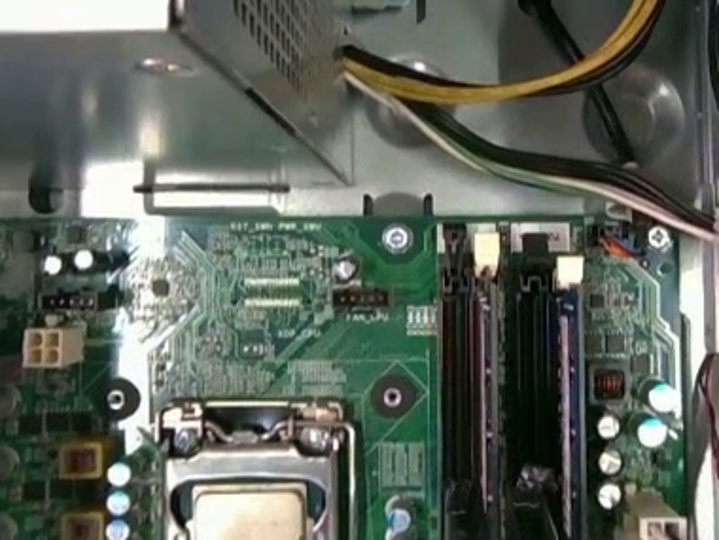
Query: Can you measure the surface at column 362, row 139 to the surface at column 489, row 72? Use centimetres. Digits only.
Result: 4.2
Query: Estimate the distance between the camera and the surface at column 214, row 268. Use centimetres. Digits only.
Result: 21.4
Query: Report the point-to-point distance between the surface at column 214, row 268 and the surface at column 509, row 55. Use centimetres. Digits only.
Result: 10.4
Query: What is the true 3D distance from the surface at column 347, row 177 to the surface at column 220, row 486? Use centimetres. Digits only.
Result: 8.9
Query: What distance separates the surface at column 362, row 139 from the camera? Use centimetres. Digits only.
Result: 21.9
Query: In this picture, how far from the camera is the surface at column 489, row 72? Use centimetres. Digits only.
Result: 21.6
